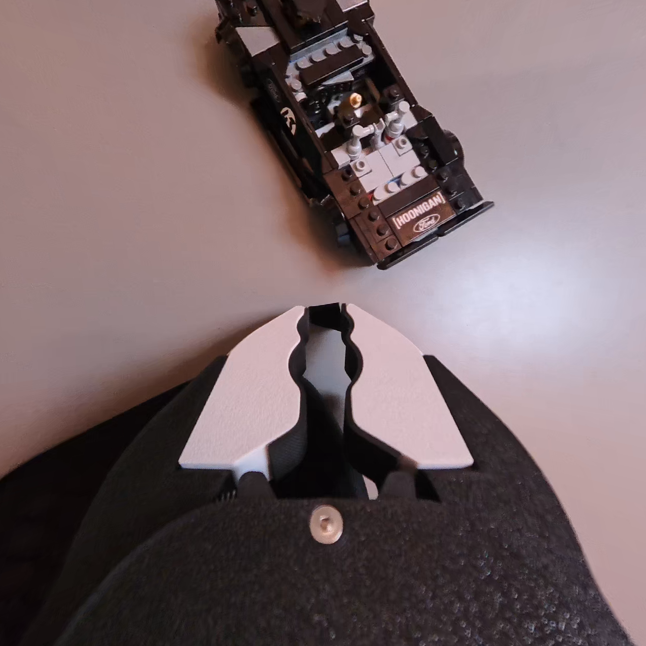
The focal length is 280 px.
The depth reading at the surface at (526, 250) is 16.8cm.
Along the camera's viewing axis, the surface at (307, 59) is 13.8cm out.
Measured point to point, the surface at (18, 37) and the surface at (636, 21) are 36.6cm apart.
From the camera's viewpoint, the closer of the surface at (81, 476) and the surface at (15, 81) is the surface at (81, 476).
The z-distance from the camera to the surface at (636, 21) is 18.1cm.
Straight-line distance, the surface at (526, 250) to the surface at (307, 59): 15.8cm.
